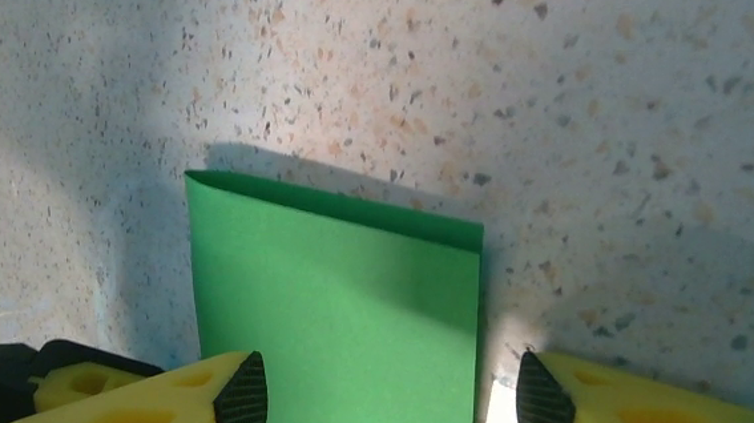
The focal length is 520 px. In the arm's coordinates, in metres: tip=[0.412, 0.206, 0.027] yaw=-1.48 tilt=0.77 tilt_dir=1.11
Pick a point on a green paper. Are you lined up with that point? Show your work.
Green paper: pixel (353, 293)
Going straight down, the gripper lands at: (442, 349)
Offset right in the picture ≈ -0.023 m
Offset up in the picture ≈ 0.007 m
Picture right, in the arm's axes = (cos(yaw), sin(yaw)) = (cos(-1.48), sin(-1.48)) = (0.091, -0.996)
Picture up, in the arm's axes = (-sin(yaw), cos(yaw)) = (0.996, 0.091)
Move = offset right × picture right + offset up × picture up = -0.023 × (0.091, -0.996) + 0.007 × (0.996, 0.091) = (0.005, 0.024) m
New position = tip + move = (0.412, 0.206) + (0.005, 0.024) = (0.417, 0.230) m
Distance to move = √(0.005² + 0.024²) = 0.025 m
Lined up (within 0.02 m)? 0.025 ≥ 0.02, so no
